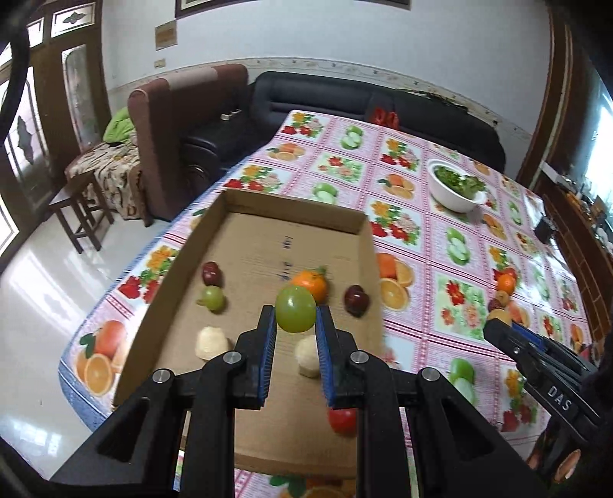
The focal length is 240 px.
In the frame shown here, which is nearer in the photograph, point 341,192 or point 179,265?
point 179,265

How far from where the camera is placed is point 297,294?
0.377 ft

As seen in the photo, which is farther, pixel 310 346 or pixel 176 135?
pixel 176 135

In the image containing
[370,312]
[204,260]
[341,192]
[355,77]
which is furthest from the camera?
[355,77]

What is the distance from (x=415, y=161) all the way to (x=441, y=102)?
4.119 ft

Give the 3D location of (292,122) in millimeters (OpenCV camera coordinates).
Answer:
(-7, -323, 532)

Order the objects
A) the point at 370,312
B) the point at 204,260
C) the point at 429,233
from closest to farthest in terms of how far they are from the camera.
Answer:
1. the point at 370,312
2. the point at 204,260
3. the point at 429,233

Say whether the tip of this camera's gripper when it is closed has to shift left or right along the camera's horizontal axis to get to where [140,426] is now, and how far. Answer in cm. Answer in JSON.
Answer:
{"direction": "left", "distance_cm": 4.6}

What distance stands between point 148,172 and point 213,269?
4.285 ft

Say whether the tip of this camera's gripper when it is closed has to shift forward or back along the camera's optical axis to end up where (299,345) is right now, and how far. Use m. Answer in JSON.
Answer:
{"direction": "forward", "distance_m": 0.050}

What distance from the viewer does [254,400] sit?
2.50 inches

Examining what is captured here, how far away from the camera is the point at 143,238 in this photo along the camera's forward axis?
136.4 cm

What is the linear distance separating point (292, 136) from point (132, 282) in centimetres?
46.3

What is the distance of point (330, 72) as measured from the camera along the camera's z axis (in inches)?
52.57

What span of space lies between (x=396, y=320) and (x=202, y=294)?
0.690 feet

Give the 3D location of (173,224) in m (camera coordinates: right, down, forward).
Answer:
(-0.180, -0.040, 0.318)

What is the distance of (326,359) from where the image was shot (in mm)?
79

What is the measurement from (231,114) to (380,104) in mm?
963

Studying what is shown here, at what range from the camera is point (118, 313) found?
0.678 ft

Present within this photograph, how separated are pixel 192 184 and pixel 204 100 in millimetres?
555

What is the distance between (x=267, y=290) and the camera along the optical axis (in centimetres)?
25.0

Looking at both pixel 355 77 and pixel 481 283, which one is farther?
pixel 355 77

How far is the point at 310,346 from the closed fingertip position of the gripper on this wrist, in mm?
65

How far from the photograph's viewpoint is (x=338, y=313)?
0.785 ft

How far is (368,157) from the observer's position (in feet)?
1.597

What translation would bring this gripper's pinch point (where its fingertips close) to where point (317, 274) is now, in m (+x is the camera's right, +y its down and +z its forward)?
(0.023, -0.011, 0.102)

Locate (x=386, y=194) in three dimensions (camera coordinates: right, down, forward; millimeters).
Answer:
(170, -105, 407)
